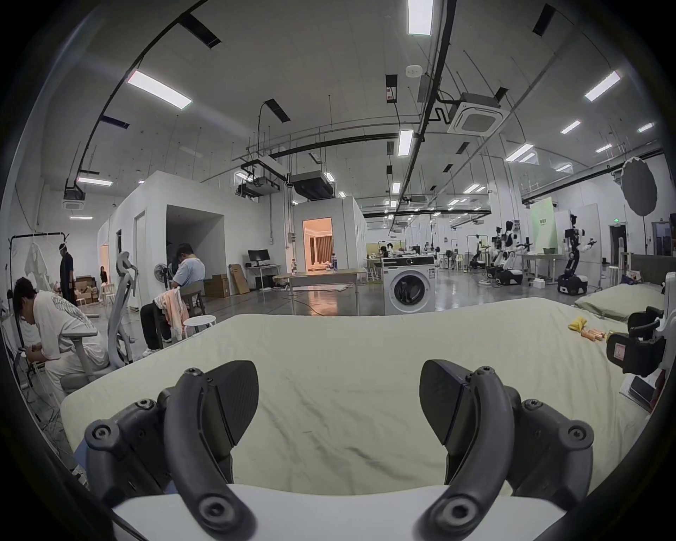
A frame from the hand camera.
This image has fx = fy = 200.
**Question:** What is the distance between the camera and the surface at (273, 242) in metres? Reply in plain English.
**Answer:** 6.78 metres from the camera.

**Question:** Please tell me the depth of the surface at (472, 142) as seen from the camera. [metres] Reply in plain English.
**Answer:** Roughly 5.67 metres from the viewpoint.

**Question:** closest to cam between the surface at (285, 218) and the surface at (183, 186)? Reply in plain English.
**Answer:** Looks like the surface at (183, 186).

**Question:** What's the range from the camera to the surface at (257, 292) in metres? Reply in plain English.
**Answer:** 5.67 metres or so.

**Question:** Does the surface at (418, 202) sit beyond the 20 metres mark from the camera? (Y/N)
**Answer:** N

**Question:** What's the depth of the surface at (327, 253) in this frame in metres? Reply in plain English.
**Answer:** That's 7.65 metres.

**Question:** distance the surface at (472, 142) and the surface at (327, 253)
[metres] Reply in plain English.
**Answer:** It comes to 7.50 metres.

**Question:** Distance between the surface at (285, 218) and the surface at (418, 202) please
[metres] Reply in plain English.
**Answer:** About 5.41 metres apart.

